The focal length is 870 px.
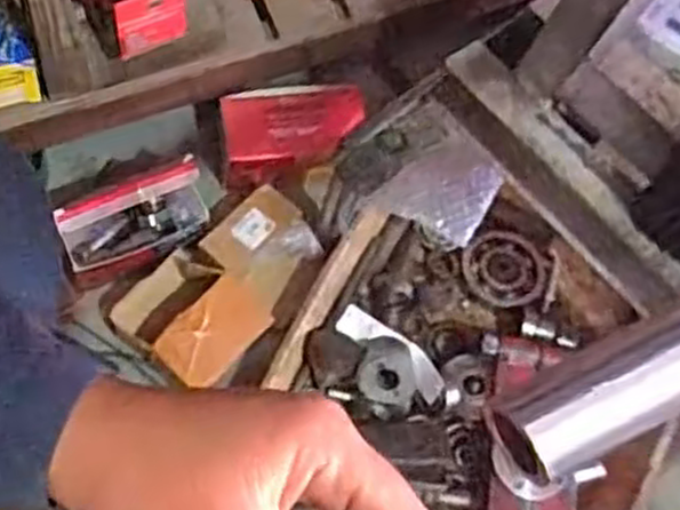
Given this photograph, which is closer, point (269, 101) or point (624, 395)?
point (624, 395)

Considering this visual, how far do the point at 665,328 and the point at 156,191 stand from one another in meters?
0.498

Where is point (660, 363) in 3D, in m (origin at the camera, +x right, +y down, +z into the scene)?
(0.082, 0.028, 0.260)

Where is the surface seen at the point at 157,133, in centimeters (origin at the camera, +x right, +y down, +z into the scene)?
(-17.1, -11.4, 80.1)

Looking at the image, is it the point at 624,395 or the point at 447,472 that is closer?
the point at 624,395

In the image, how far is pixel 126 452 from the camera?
0.276 m

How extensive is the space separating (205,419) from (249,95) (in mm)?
544

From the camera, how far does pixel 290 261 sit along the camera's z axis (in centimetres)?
80.0

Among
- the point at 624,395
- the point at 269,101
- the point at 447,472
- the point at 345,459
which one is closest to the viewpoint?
the point at 624,395

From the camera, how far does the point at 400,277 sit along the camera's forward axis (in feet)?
2.619

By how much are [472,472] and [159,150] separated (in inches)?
15.30

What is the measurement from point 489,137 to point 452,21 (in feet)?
0.649

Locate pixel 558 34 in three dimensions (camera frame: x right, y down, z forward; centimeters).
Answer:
(13.6, -14.3, 60.7)

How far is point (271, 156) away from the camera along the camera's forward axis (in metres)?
0.783

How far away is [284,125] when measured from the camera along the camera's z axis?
2.601 ft

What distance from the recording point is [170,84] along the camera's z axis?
72.5 cm

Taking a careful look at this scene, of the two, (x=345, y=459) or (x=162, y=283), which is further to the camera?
(x=162, y=283)

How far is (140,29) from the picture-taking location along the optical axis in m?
0.645

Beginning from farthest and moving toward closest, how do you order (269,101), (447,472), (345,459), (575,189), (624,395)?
(269,101), (447,472), (575,189), (345,459), (624,395)

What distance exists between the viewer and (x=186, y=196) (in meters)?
0.760

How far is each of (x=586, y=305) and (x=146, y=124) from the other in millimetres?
416

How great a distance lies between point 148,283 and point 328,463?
0.486 meters

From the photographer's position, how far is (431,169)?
769mm
